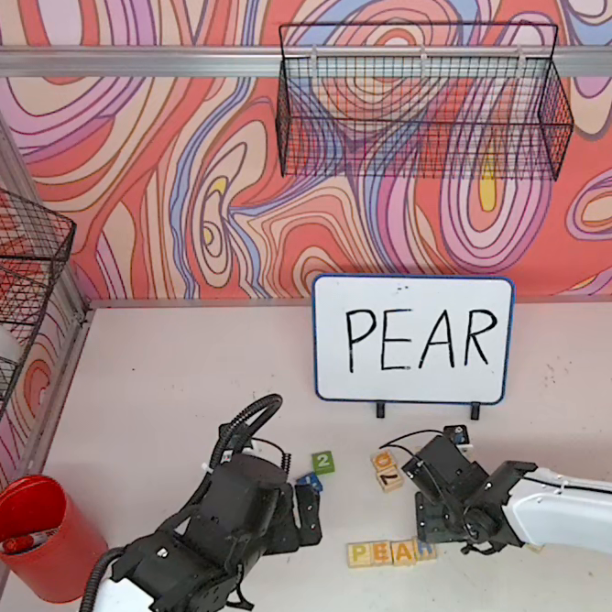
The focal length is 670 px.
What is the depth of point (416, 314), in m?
1.002
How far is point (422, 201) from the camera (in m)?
1.111
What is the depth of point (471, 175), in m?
1.087
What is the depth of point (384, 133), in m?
1.023
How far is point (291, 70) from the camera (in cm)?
90.0
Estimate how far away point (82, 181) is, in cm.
105.9
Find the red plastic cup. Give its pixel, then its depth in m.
(41, 537), 0.847 m
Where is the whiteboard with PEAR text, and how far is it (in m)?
(379, 338), 1.019 m
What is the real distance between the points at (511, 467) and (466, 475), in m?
0.059
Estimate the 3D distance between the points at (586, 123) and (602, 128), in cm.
2.8
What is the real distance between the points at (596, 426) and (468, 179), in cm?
44.6
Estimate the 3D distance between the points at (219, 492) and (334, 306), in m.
0.454
